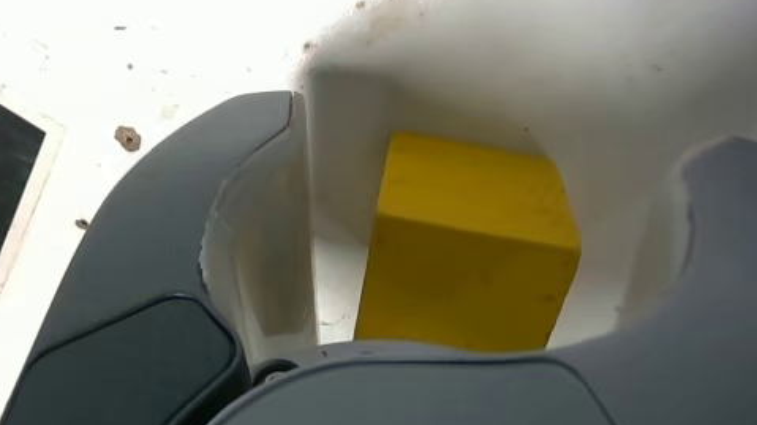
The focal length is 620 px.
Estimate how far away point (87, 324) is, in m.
0.07
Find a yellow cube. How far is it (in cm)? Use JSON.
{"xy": [478, 240], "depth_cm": 11.7}
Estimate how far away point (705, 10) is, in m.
0.13
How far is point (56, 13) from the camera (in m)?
0.16
